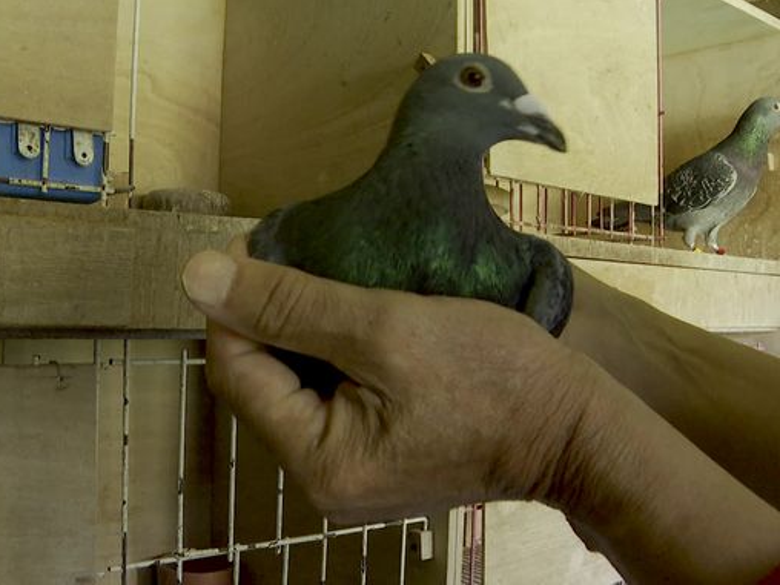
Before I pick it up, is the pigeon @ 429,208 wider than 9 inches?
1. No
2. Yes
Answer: 1
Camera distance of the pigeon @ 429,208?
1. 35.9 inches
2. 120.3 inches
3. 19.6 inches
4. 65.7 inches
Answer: 3
